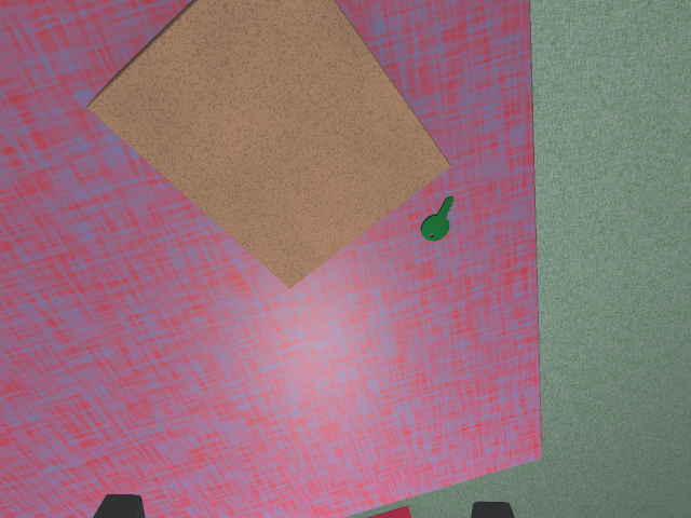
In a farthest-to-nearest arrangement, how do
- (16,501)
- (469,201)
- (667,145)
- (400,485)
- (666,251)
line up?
(666,251) > (667,145) > (400,485) > (16,501) > (469,201)

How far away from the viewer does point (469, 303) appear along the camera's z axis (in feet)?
1.69

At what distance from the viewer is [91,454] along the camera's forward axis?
21.12 inches

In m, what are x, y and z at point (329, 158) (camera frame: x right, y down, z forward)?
(-0.010, -0.063, 0.322)

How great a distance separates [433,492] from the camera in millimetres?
1729

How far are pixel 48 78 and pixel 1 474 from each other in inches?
16.45

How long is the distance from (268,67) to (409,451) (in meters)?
0.49

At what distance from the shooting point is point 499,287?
50.9cm

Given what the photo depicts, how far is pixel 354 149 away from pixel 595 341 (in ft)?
4.53

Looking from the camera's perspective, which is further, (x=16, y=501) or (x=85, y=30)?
(x=16, y=501)

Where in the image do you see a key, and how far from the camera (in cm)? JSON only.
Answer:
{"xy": [437, 222], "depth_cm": 45.4}

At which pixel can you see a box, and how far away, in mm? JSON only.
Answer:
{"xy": [273, 126], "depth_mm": 306}

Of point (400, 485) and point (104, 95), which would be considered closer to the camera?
point (104, 95)

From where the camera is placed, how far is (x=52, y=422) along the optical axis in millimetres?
505

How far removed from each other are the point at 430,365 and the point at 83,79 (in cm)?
40.9

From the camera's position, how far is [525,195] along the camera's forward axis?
0.46 m

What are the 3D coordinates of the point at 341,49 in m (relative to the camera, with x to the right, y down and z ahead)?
(-0.002, -0.118, 0.289)

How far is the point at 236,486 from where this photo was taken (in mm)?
602

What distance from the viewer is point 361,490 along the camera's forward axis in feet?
2.12
